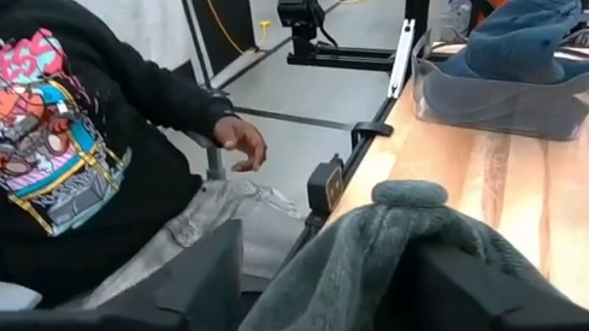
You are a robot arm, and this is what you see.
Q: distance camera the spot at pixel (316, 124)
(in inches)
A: Its depth is about 94.2 inches.
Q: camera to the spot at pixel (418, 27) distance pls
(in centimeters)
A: The spot at pixel (418, 27) sits about 74.5 centimeters away.
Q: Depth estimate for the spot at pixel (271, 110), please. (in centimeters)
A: I'd estimate 262.2 centimeters.
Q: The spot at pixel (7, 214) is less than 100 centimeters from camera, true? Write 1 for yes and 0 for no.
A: 1
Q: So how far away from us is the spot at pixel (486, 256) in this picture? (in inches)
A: 3.4 inches, roughly.
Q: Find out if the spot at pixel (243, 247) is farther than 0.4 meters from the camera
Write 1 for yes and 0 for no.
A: 1
